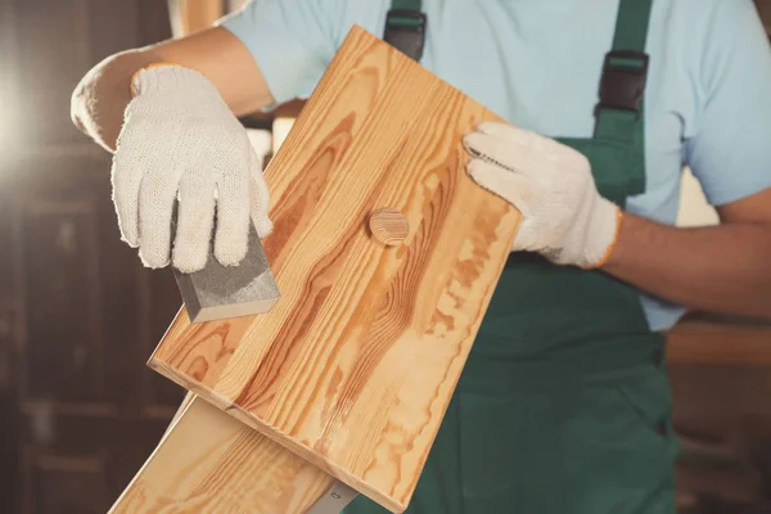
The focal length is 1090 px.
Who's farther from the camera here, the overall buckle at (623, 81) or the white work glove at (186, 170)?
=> I'd go with the overall buckle.
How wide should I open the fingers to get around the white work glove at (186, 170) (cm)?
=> I'd put it at 12.6 cm.
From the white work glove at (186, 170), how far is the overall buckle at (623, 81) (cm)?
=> Around 58.2 cm, point to point.
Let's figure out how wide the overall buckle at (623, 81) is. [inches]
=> 2.0 in or so.
